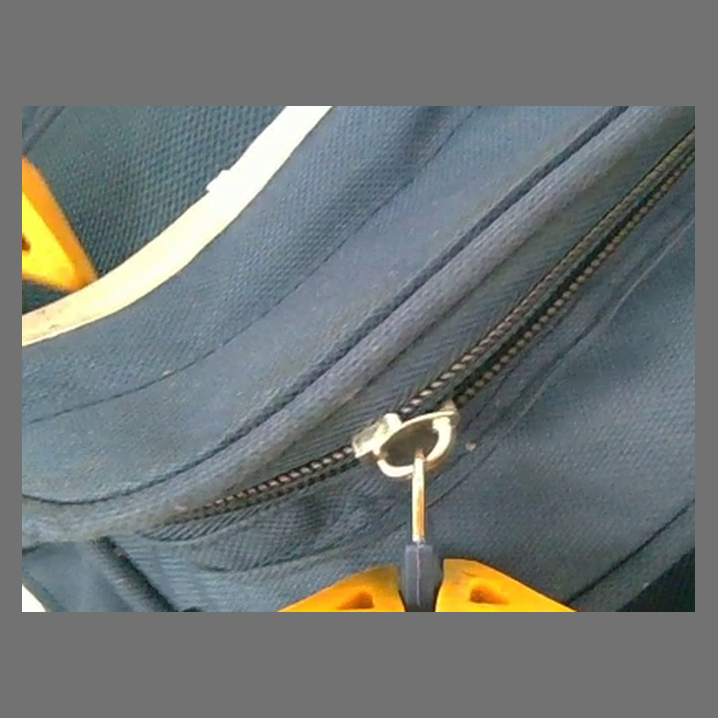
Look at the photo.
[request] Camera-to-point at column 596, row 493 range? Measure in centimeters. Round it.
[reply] approx. 9 centimetres
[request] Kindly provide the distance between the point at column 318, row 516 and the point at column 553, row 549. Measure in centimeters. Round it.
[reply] approx. 4 centimetres
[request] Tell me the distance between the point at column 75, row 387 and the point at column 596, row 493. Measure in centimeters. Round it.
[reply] approx. 8 centimetres
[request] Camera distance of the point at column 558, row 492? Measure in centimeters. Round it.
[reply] approx. 9 centimetres
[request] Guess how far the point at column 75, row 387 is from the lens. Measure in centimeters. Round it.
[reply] approx. 10 centimetres
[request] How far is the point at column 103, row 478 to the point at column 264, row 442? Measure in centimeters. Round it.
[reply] approx. 2 centimetres
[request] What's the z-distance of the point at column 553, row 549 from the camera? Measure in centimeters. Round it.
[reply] approx. 10 centimetres
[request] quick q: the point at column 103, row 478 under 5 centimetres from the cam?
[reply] no
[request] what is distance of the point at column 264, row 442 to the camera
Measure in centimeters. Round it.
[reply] approx. 8 centimetres
